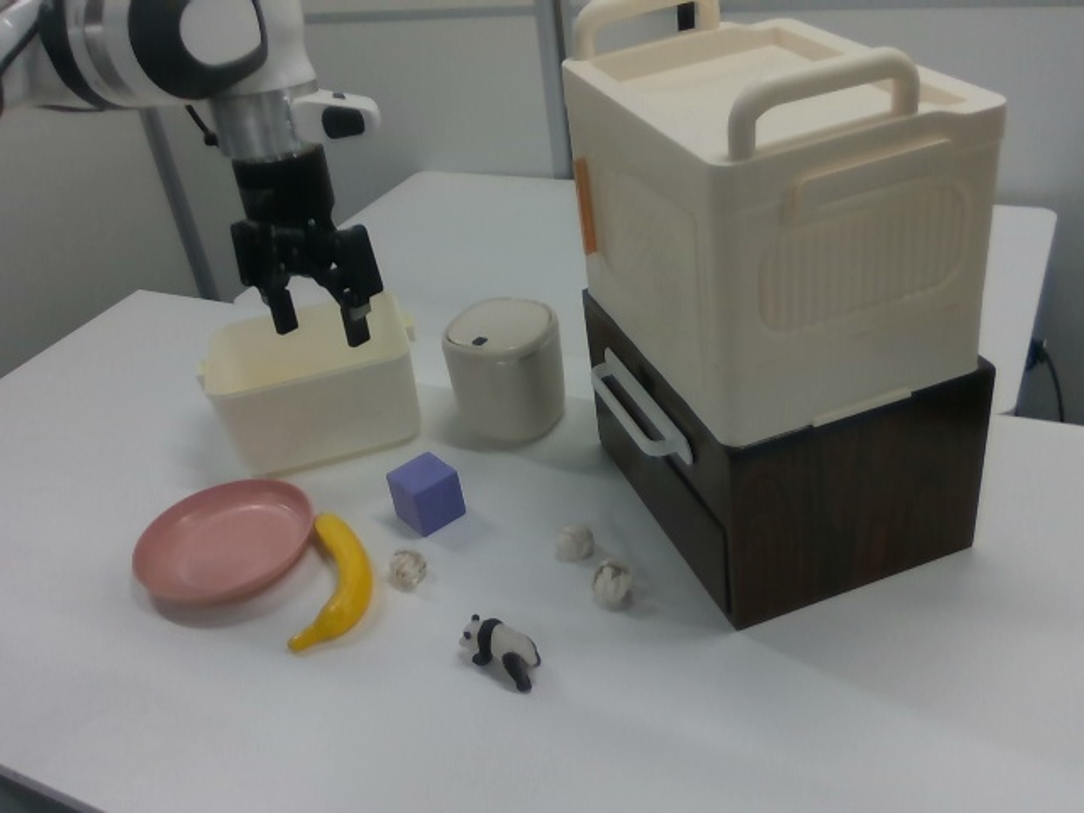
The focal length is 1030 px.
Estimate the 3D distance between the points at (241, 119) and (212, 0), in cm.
10.4
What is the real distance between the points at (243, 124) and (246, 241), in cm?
13.4
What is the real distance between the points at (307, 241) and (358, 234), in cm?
4.8
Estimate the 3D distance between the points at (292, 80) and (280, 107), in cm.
2.3
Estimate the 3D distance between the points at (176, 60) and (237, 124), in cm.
10.1
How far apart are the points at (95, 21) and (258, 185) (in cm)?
17.0
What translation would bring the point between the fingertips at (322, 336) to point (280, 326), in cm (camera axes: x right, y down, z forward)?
-4.1, -1.0, 1.4
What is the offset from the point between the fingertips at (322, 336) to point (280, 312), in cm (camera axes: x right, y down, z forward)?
-4.1, -2.2, 1.2
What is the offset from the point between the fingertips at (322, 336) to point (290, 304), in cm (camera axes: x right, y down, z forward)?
-3.4, -3.1, 2.0
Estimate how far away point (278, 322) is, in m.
0.930
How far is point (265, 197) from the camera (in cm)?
82.7
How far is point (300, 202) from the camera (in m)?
0.833
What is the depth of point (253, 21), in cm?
74.1
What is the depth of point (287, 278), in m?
0.925
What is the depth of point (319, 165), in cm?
83.9
